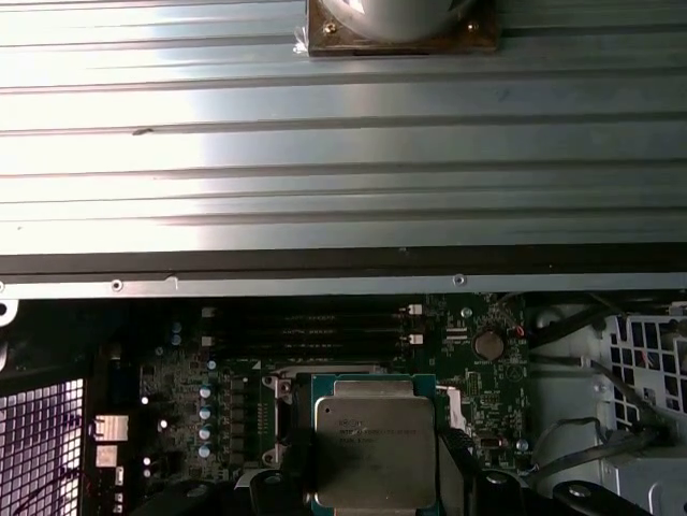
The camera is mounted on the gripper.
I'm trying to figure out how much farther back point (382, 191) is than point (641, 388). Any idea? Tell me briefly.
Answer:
7.2 cm behind.
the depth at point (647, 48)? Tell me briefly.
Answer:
Looks like 35.8 cm.
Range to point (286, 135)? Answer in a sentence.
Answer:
It's roughly 35.7 cm from the lens.
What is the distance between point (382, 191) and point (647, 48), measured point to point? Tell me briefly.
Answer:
Around 25.9 cm.
